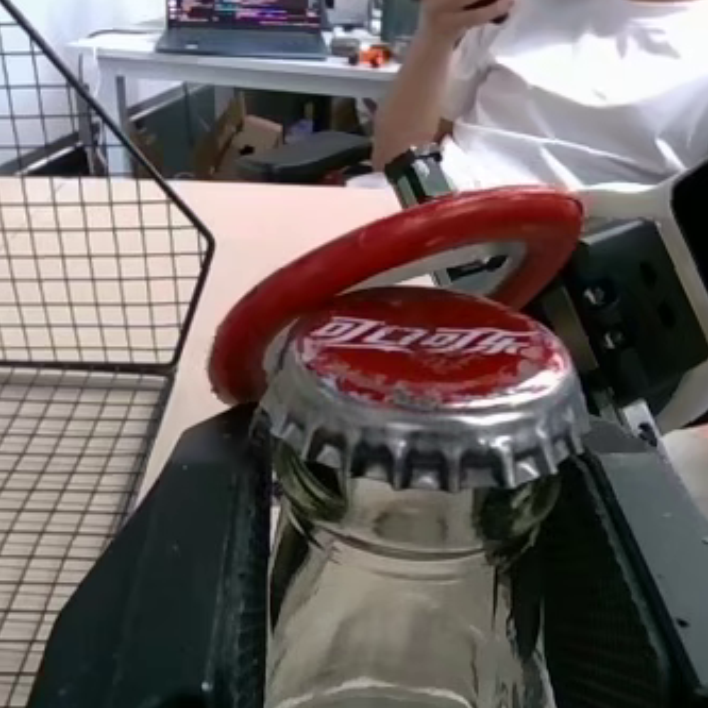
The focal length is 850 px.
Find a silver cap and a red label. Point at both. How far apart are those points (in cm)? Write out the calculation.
Silver cap: at (428, 390), depth ≈ 7.3 cm
Red label: at (394, 347), depth ≈ 8.0 cm
Offset across the image ≈ 0.5 cm
Depth offset = 8.0 − 7.3 = 0.7 cm
Distance = √(offset across the image² + depth offset²) = √(0.5² + 0.7²) = 0.9 cm
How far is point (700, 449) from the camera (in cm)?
34.9
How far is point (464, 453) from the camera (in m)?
0.069
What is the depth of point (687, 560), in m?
0.066
